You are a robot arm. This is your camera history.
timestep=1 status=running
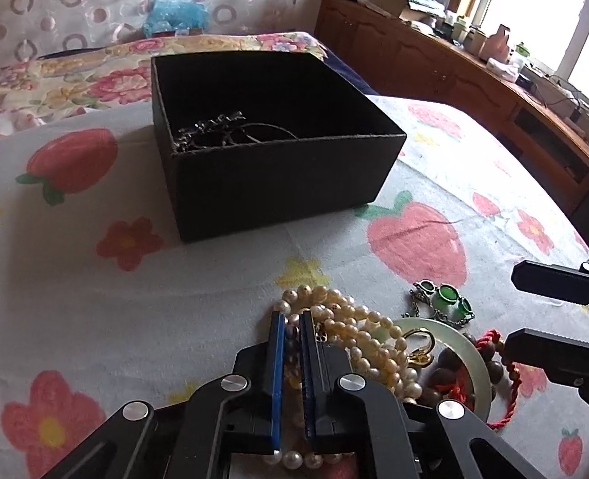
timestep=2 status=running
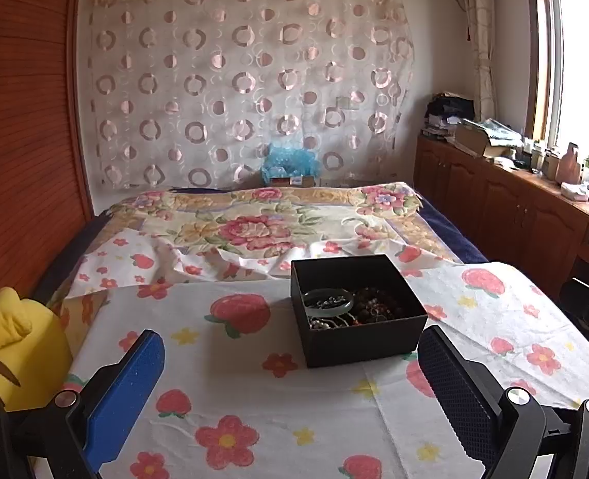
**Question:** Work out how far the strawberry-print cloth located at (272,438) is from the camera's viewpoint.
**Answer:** 24 centimetres

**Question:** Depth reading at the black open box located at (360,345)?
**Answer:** 30 centimetres

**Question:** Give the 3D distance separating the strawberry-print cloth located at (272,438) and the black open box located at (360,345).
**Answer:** 13 centimetres

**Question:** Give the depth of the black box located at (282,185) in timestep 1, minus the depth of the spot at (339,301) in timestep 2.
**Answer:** -22 centimetres

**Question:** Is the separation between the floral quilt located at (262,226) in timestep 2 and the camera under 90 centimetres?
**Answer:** nope

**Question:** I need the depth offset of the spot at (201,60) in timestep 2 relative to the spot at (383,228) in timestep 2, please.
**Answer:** 52 centimetres

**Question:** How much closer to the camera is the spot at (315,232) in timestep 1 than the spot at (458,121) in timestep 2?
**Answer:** 170 centimetres

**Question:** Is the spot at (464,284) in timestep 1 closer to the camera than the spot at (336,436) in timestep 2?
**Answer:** yep

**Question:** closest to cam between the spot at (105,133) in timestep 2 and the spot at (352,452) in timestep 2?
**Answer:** the spot at (352,452) in timestep 2

